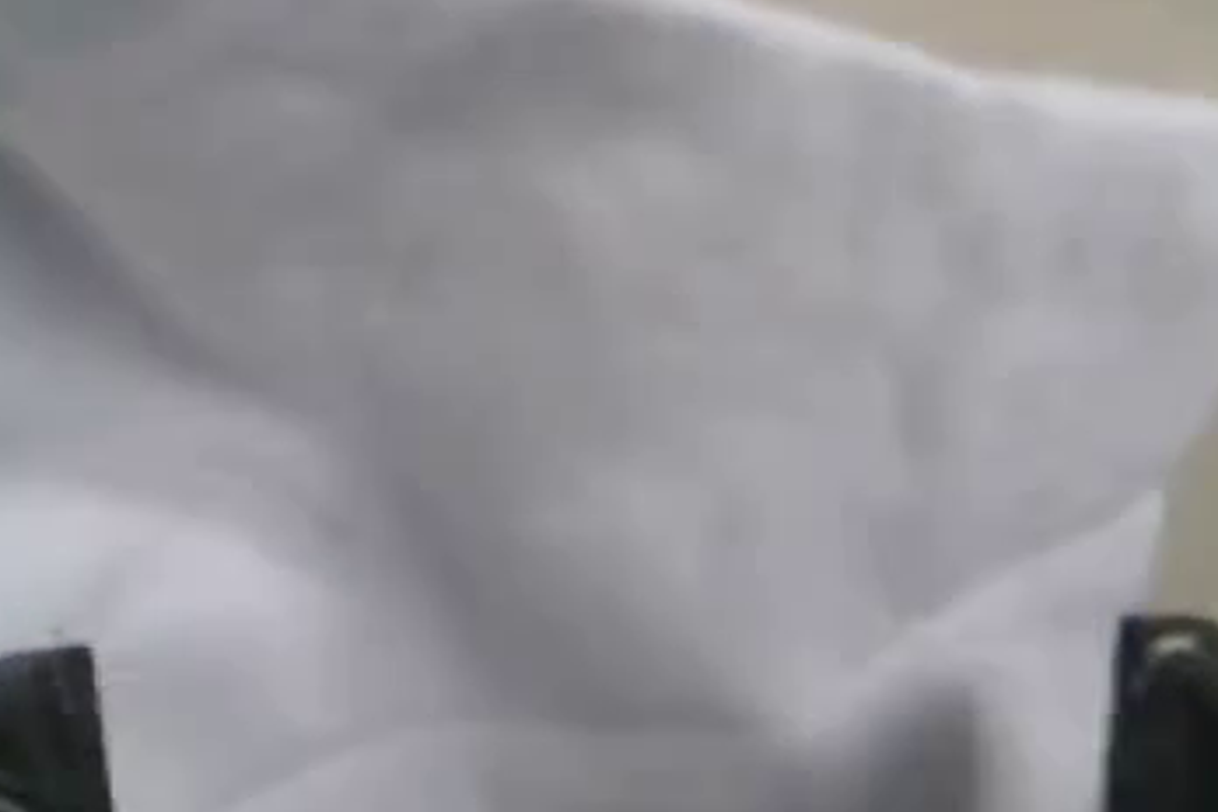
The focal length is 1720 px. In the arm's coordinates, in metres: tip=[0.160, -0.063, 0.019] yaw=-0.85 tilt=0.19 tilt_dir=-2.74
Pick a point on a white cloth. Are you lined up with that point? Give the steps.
White cloth: pixel (582, 421)
Going straight down, the gripper lands at: (622, 503)
Offset right in the picture ≈ -0.004 m
Offset up in the picture ≈ 0.008 m
Picture right, in the arm's axes = (cos(yaw), sin(yaw)) = (cos(-0.85), sin(-0.85)) = (0.660, -0.751)
Picture up, in the arm's axes = (-sin(yaw), cos(yaw)) = (0.751, 0.660)
Move = offset right · picture right + offset up · picture up = -0.004 · (0.660, -0.751) + 0.008 · (0.751, 0.660) = (0.003, 0.008) m
New position = tip + move = (0.160, -0.063) + (0.003, 0.008) = (0.163, -0.055) m
Length of the move = √(0.003² + 0.008²) = 0.009 m
Lined up (within 0.02 m)? 0.009 < 0.02, so yes
